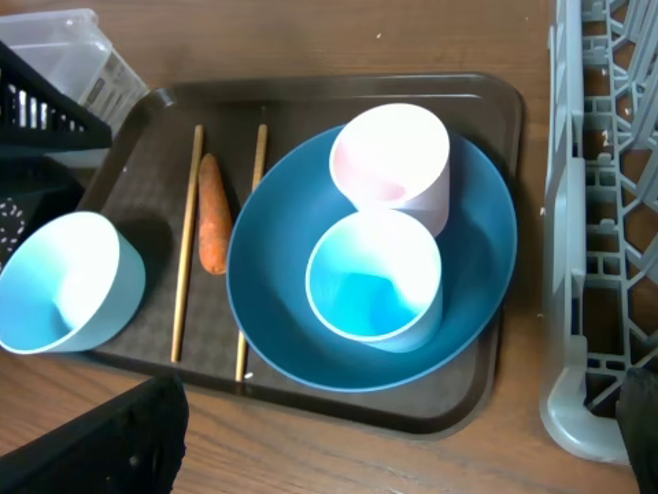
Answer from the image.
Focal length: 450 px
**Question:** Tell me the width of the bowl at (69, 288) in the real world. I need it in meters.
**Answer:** 0.116m

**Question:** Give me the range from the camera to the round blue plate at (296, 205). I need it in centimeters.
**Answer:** 35.2cm

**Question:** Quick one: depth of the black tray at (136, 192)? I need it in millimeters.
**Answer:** 436mm

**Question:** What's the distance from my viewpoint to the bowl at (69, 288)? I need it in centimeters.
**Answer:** 39.7cm

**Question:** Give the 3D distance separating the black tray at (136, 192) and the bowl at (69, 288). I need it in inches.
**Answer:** 4.2in

